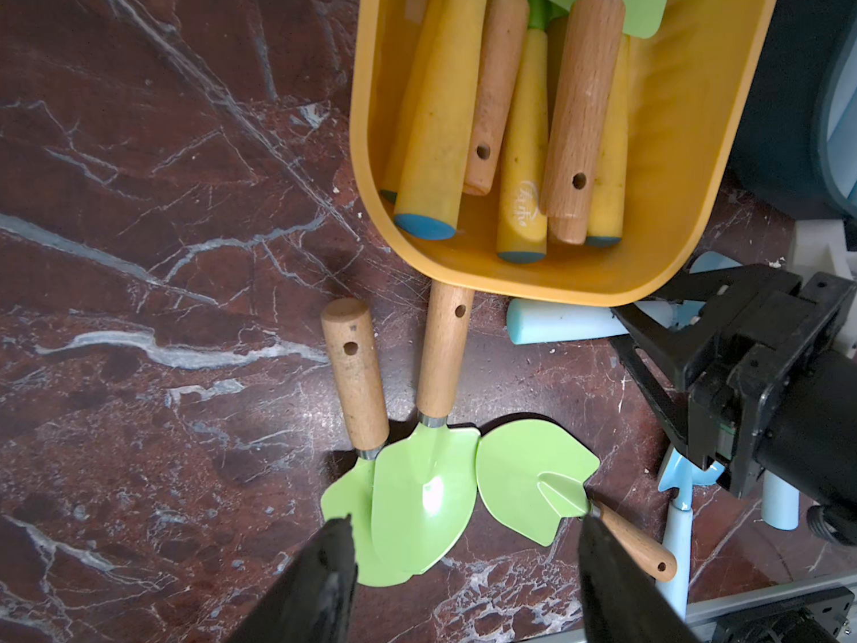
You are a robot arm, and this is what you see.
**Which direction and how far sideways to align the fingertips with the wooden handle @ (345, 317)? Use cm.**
5.5 centimetres to the left

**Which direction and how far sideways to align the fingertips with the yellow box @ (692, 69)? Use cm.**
11.5 centimetres to the right

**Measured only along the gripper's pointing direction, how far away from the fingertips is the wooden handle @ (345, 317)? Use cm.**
9.7 centimetres

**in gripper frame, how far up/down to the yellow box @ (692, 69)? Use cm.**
10.6 centimetres up

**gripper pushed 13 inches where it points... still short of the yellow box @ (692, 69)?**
no

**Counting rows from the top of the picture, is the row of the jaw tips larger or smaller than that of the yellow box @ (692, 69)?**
larger

